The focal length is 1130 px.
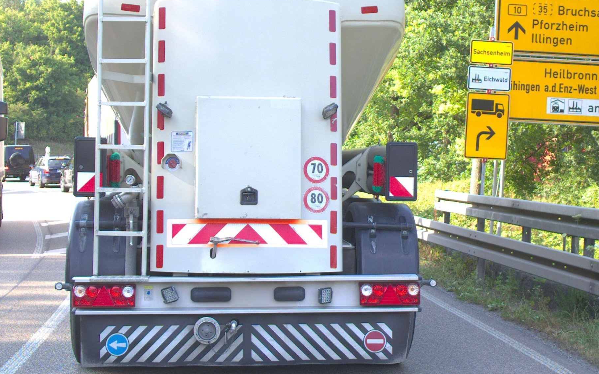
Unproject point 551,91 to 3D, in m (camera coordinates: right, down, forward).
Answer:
(3.92, -1.47, 17.63)

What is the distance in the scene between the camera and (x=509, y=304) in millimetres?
11663

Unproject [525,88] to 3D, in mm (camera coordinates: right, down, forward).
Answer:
(3500, -1520, 17549)

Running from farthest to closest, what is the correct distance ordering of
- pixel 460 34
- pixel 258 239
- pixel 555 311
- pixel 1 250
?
1. pixel 460 34
2. pixel 1 250
3. pixel 555 311
4. pixel 258 239

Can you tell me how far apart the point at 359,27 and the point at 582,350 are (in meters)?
3.29

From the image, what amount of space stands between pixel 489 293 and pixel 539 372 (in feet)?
14.2

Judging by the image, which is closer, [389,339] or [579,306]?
[389,339]

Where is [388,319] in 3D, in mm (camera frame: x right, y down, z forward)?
(620, 916, 7862)

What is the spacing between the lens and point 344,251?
7923 mm

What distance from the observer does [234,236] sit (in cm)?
774

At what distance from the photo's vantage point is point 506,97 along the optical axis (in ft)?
50.2

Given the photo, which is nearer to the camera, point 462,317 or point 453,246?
point 462,317

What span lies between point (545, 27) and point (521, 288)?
6.41 meters

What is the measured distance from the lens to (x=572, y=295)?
1115 centimetres

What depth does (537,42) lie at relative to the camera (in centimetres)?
1761

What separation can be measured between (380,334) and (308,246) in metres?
0.80

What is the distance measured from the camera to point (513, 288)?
1247cm

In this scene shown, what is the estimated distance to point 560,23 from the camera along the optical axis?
17626mm

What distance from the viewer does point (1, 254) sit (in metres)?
18.4

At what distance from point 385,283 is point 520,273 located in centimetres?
551

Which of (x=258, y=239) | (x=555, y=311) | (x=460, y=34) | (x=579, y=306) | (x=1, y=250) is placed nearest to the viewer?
(x=258, y=239)

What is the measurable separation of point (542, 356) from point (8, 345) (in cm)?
441

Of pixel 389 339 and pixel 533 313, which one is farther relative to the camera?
pixel 533 313
